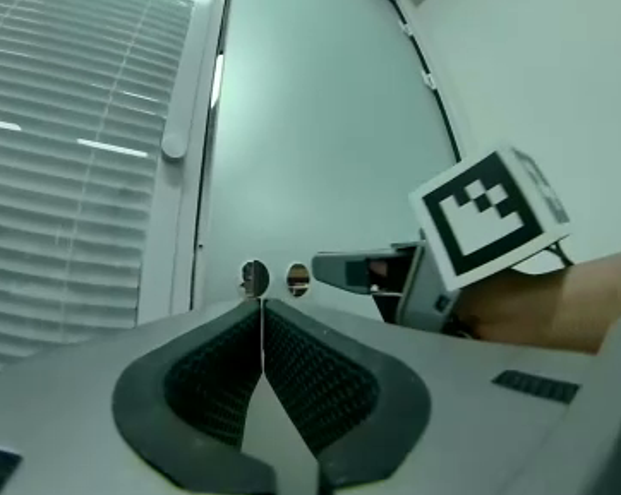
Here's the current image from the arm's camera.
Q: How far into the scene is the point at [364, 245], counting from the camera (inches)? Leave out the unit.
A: 17.5
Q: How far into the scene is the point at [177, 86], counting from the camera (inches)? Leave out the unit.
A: 10.3
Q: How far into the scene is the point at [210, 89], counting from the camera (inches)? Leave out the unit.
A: 11.4
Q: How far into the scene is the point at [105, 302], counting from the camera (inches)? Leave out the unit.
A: 8.6
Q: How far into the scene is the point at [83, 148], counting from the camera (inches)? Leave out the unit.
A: 7.9
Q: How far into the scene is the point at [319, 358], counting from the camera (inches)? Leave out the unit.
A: 3.1
